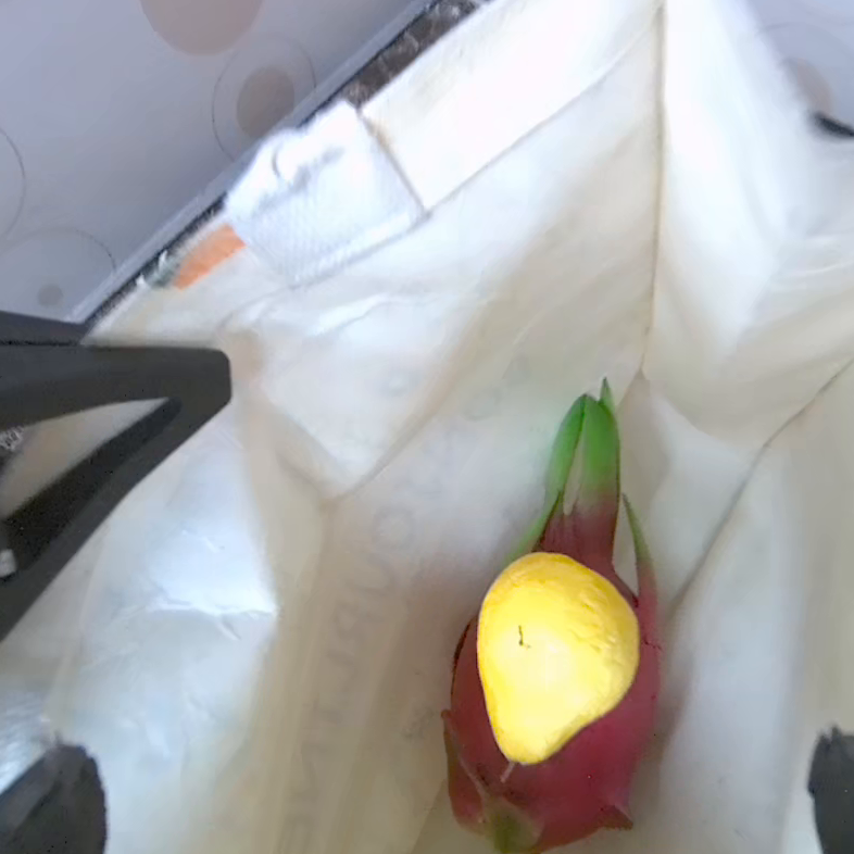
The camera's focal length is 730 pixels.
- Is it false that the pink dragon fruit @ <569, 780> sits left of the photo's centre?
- Yes
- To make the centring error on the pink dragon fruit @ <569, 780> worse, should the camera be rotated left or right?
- Left
